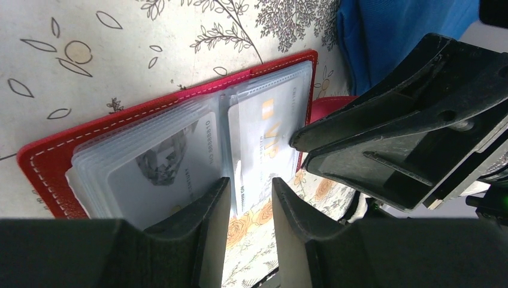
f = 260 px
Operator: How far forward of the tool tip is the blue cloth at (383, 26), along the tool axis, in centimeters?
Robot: Measured along the approach axis, the fingertips are short of the blue cloth at (383, 26) by 8.2 centimeters.
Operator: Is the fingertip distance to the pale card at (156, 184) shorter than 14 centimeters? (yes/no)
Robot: yes
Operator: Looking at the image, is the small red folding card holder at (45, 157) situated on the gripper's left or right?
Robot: The side of the gripper that the small red folding card holder at (45, 157) is on is the left.
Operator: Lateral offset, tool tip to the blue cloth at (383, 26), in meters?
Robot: The sideways correction needed to align the end effector with the blue cloth at (383, 26) is 0.084 meters to the right.
